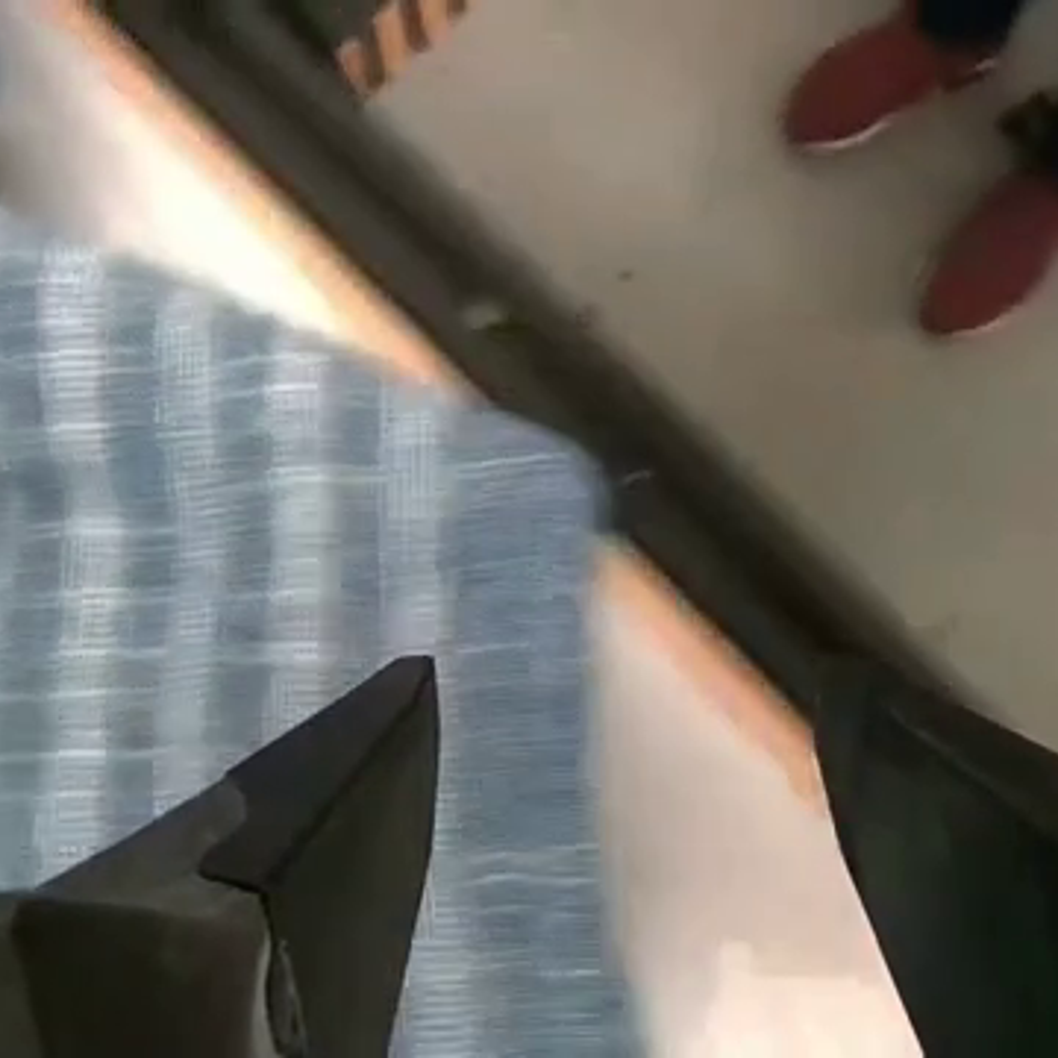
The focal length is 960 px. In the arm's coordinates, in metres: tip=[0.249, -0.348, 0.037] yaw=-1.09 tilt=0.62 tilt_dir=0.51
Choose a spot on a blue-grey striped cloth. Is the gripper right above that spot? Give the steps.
Blue-grey striped cloth: pixel (30, 524)
Where the gripper would land: (612, 722)
Offset right in the picture ~ -0.089 m
Offset up in the picture ~ 0.030 m
Picture right, in the arm's axes = (cos(yaw), sin(yaw)) = (cos(-1.09), sin(-1.09)) = (0.462, -0.887)
Picture up, in the arm's axes = (-sin(yaw), cos(yaw)) = (0.887, 0.462)
Move = offset right * picture right + offset up * picture up = -0.089 * (0.462, -0.887) + 0.030 * (0.887, 0.462) = (-0.015, 0.093) m
New position = tip + move = (0.249, -0.348) + (-0.015, 0.093) = (0.234, -0.255) m
Length of the move = sqrt((-0.015)**2 + 0.093**2) = 0.094 m
Lined up (within 0.02 m)? 0.094 >= 0.02, so no
